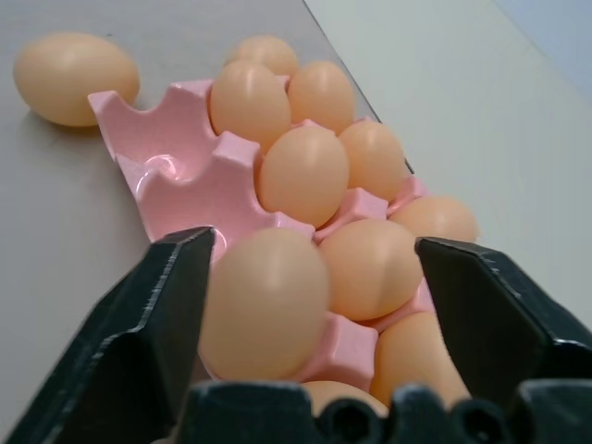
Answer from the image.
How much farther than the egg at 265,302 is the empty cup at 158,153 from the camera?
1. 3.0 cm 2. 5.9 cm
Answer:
2
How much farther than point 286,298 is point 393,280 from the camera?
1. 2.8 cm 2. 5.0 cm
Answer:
1
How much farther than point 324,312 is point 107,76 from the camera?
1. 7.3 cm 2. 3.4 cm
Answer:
2
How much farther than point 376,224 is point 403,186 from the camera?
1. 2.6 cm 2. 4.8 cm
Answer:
2
